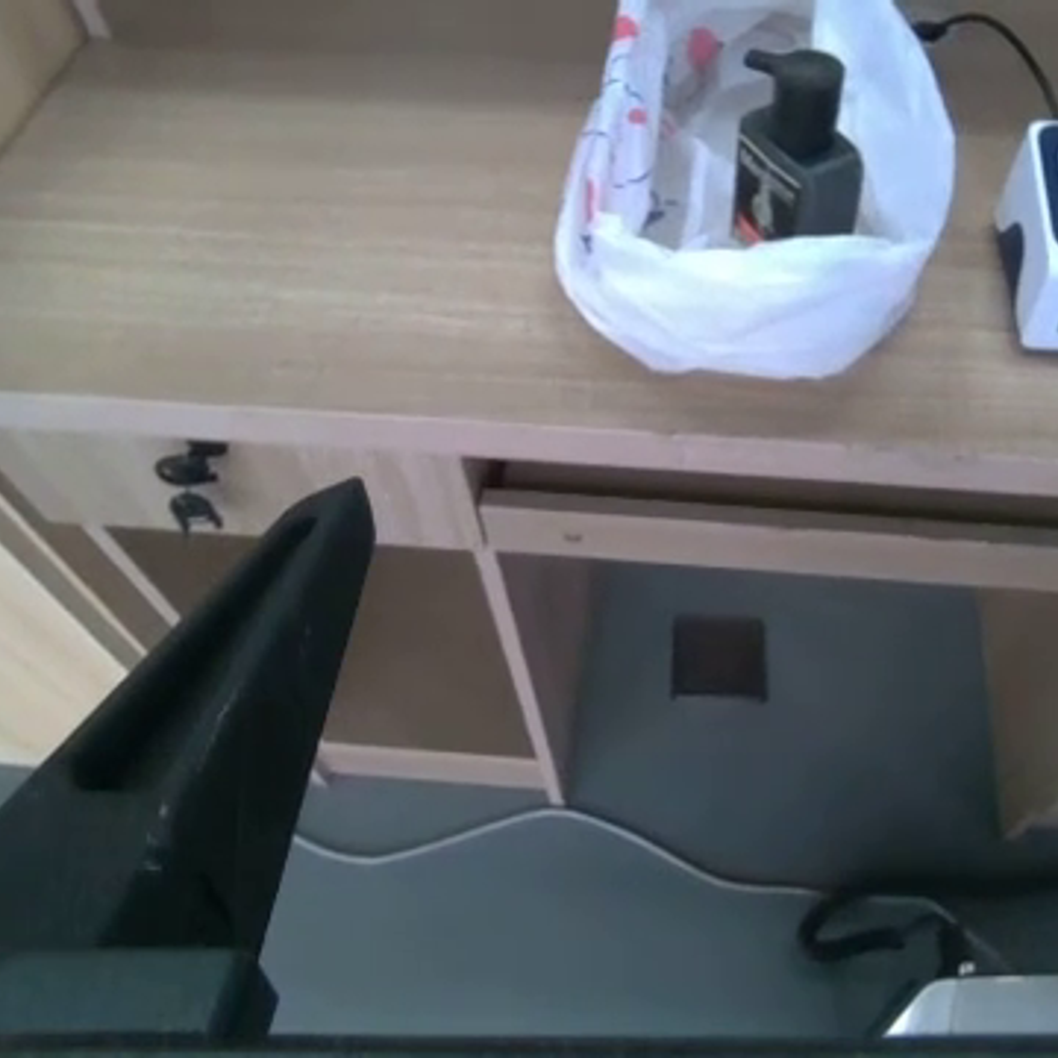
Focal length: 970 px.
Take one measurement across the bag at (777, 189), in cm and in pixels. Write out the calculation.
Physical span ~ 19.6 cm
Endpoints: (565, 189), (950, 189)
Span in the image = 950 - 565 = 385 px
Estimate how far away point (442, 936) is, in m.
1.033
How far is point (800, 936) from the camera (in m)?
1.029
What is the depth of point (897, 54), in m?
0.535
